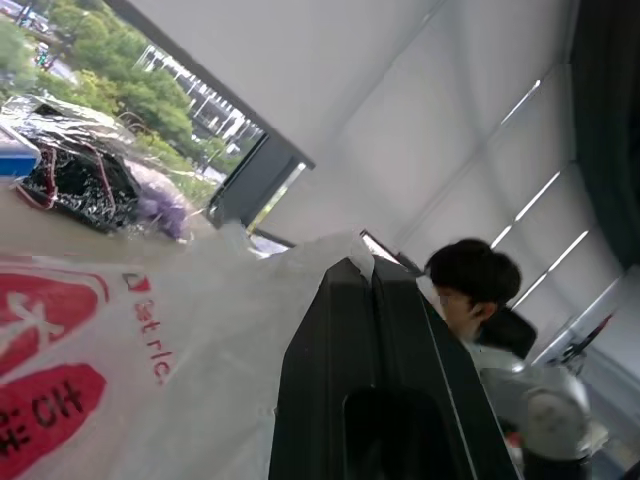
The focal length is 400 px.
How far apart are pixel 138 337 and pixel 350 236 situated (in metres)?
0.091

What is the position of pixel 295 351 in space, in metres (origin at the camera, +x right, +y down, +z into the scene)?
(-0.005, 0.019, 0.070)

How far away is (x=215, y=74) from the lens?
114.2 cm

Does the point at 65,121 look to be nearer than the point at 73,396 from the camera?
No

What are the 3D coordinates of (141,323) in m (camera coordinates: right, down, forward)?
(-0.066, 0.030, 0.145)

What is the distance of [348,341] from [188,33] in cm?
116.8

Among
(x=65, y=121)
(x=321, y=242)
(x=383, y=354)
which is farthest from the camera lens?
(x=65, y=121)

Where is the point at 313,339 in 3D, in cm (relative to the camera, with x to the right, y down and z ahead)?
(-0.1, 1.7, 6.9)

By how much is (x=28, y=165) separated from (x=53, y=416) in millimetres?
306

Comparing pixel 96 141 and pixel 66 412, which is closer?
pixel 66 412

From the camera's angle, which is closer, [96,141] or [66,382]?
[66,382]

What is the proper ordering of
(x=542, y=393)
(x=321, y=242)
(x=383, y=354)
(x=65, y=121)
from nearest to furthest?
(x=383, y=354), (x=321, y=242), (x=542, y=393), (x=65, y=121)

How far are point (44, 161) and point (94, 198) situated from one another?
0.206ft

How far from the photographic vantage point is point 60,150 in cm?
44.4

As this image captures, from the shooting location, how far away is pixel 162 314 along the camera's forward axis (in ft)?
0.469

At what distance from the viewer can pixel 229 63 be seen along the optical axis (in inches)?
45.14

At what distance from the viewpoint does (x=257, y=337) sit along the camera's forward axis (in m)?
0.120

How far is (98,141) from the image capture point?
0.509 m

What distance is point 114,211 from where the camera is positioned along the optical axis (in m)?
0.488

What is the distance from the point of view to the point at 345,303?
0.074 metres

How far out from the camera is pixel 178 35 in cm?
101.8

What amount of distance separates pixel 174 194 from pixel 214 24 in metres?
0.661

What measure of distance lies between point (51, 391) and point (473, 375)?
0.148 m
